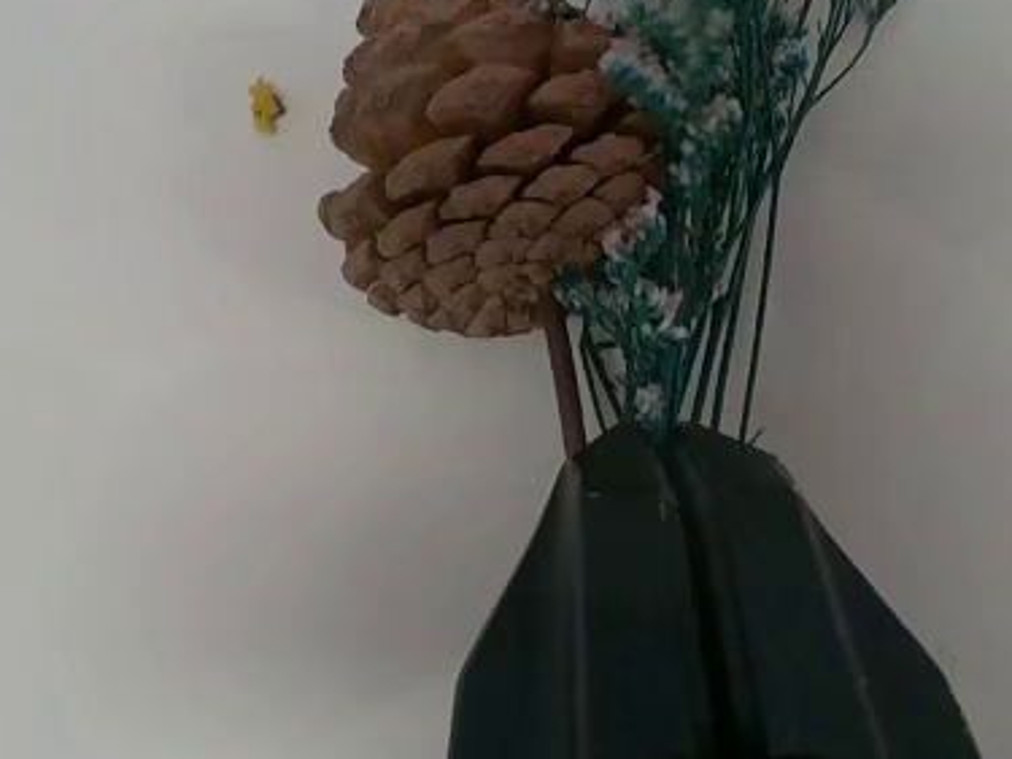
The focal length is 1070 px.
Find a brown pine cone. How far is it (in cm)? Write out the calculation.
Pixel: (492, 139)
Opposite edges: (334, 112), (647, 184)
Apparent size = sqrt((647 - 334)**2 + (184 - 112)**2) = 321 px
Real size ~ 3.4 cm
Depth = focal length * real size / apparent size = 1070 * 3.4 / 321 = 11.3 cm
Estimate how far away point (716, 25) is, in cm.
11.2
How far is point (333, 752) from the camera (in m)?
0.12
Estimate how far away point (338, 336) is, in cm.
13.2
